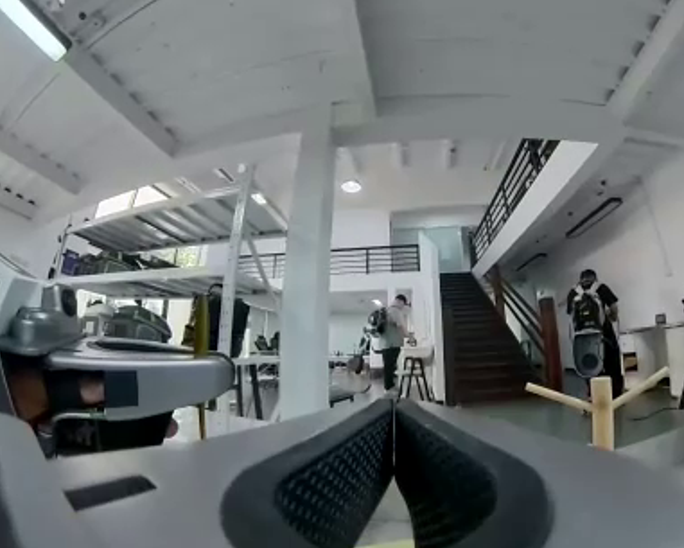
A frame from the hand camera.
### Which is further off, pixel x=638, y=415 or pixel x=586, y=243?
pixel x=586, y=243

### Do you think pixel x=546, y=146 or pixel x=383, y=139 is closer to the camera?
pixel x=383, y=139

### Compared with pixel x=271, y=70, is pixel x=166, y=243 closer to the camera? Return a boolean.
False

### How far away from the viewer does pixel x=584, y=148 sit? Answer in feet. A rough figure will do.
6

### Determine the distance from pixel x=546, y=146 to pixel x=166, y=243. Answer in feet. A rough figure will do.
15

